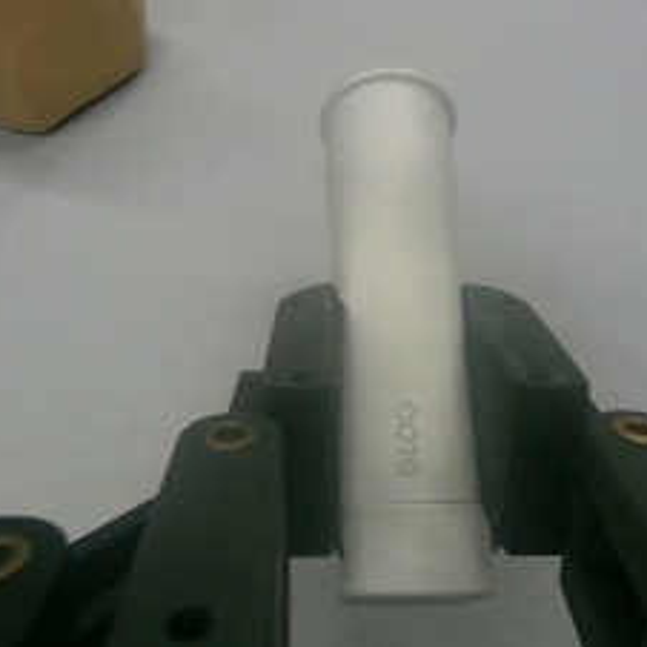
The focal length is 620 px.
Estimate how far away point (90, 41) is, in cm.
18.5
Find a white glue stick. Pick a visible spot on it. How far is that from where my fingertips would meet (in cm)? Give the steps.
Where the fingertips would meet: pixel (403, 379), depth ≈ 11.2 cm
White glue stick: pixel (399, 344), depth ≈ 8.2 cm
Ahead = object depth - fingertip depth = 8.2 - 11.2 = -3.0 cm
Right of the fingertips ≈ -0.3 cm
Down from the fingertips ≈ -0.6 cm
Total distance = sqrt(ahead^2 + right^2 + down^2) = sqrt((-3.0)^2 + (-0.3)^2 + (-0.6)^2) = 3.1 cm
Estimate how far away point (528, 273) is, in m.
0.155
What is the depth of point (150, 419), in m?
0.140
